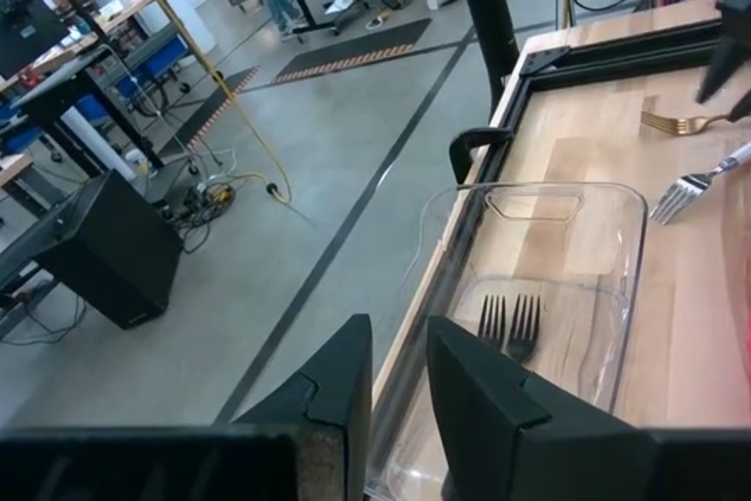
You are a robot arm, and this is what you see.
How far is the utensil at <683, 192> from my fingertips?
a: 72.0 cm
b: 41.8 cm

b

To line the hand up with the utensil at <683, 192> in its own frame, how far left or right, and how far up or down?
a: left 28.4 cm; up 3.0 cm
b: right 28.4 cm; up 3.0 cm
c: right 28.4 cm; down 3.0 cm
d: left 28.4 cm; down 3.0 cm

c

